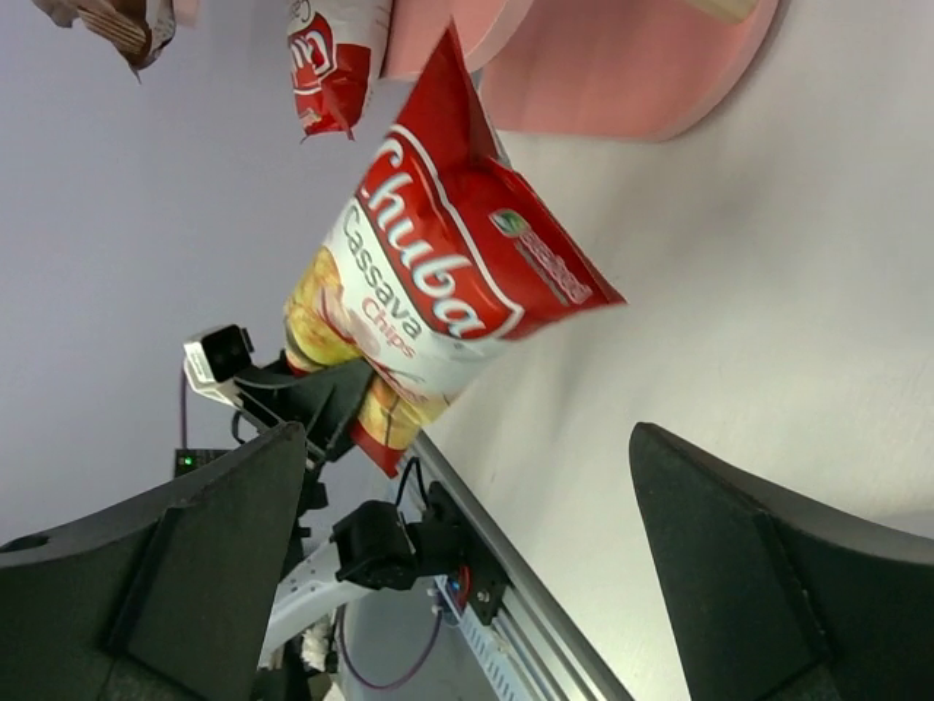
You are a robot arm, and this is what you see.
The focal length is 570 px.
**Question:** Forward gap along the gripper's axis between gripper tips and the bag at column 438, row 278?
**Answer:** The bag at column 438, row 278 is 14.1cm ahead.

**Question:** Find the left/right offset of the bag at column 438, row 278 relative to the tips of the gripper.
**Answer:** 1.5cm to the left, roughly.

